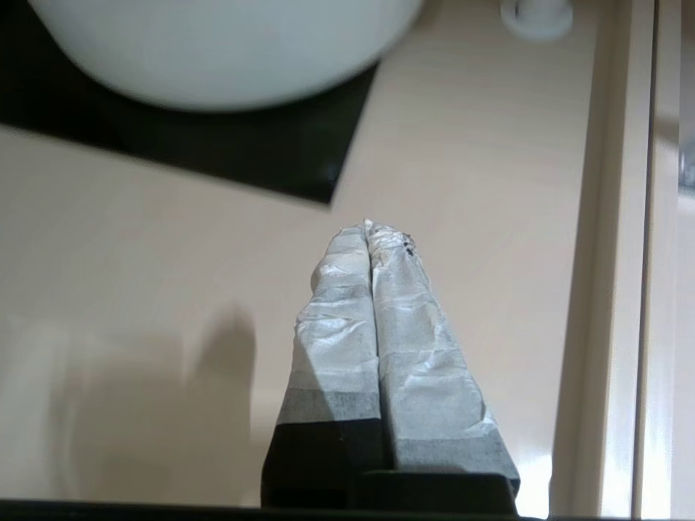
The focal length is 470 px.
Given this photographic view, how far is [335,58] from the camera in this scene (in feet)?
1.034

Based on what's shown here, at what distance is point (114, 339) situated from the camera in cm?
26.8

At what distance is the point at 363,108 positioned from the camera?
1.095 feet

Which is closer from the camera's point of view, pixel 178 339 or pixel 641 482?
pixel 641 482

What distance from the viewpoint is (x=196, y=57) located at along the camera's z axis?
0.285m

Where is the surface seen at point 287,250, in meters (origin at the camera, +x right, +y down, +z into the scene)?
(-0.038, -0.006, 0.290)

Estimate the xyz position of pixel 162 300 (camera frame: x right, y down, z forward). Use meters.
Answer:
(-0.112, 0.024, 0.277)

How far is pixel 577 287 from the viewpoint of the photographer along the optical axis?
280mm

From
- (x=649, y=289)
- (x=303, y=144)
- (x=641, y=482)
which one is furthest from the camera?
(x=303, y=144)

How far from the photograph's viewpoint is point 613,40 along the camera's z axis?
1.162ft

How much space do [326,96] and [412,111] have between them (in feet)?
0.205

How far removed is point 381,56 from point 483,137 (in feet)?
0.335

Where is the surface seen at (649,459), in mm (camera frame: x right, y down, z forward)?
(140, 92, 219)

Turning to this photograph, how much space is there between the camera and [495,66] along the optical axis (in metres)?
0.352

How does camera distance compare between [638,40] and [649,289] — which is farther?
[638,40]

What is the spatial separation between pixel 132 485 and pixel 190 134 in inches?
8.78

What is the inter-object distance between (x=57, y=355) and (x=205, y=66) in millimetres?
197

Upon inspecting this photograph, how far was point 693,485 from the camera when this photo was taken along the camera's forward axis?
239 millimetres

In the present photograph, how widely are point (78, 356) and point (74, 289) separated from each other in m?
0.042

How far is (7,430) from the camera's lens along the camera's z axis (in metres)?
0.247

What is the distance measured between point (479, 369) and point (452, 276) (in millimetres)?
57

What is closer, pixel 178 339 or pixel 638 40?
pixel 178 339

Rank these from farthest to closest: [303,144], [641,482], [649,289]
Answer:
[303,144]
[649,289]
[641,482]
